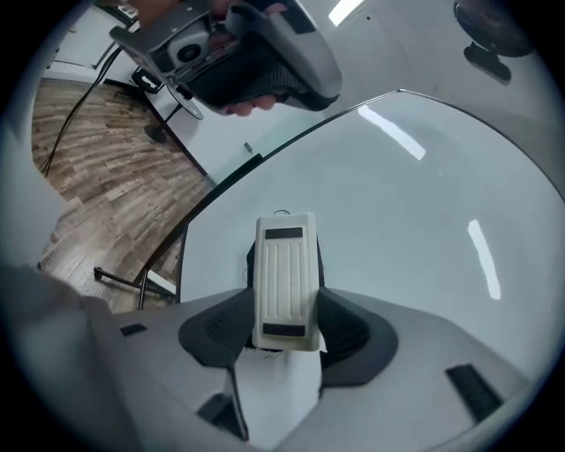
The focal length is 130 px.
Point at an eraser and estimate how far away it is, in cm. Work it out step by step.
Position in the image: (284, 266)
Edges: (252, 282), (319, 282)
Apparent span = 319 − 252 = 67 px
Actual span ≈ 5.1 cm
Depth = focal length × actual span ÷ apparent span = 130 × 5.1 ÷ 67 = 9.9 cm
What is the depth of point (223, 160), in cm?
210.1
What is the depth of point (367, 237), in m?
0.138
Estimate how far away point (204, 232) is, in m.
0.303
